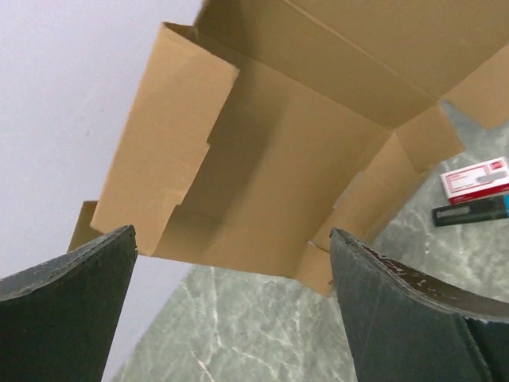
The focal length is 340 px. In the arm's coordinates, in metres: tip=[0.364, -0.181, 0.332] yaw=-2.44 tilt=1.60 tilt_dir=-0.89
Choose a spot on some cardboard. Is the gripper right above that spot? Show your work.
Cardboard: pixel (287, 115)
Spot straight below the gripper: (424, 380)
Gap right in the image ≈ -0.014 m
Gap up in the image ≈ 0.204 m
Image right, in the arm's axes = (cos(yaw), sin(yaw)) = (cos(-2.44), sin(-2.44)) = (-0.764, -0.645)
Image up, in the arm's axes = (-sin(yaw), cos(yaw)) = (0.645, -0.764)
Move = gap right · image right + gap up · image up = -0.014 · (-0.764, -0.645) + 0.204 · (0.645, -0.764) = (0.142, -0.147) m
Target = tip + move = (0.364, -0.181) + (0.142, -0.147) = (0.506, -0.328) m
Length of the move = √(0.142² + (-0.147)²) = 0.204 m
Lined up (within 0.02 m)? 0.204 ≥ 0.02, so no
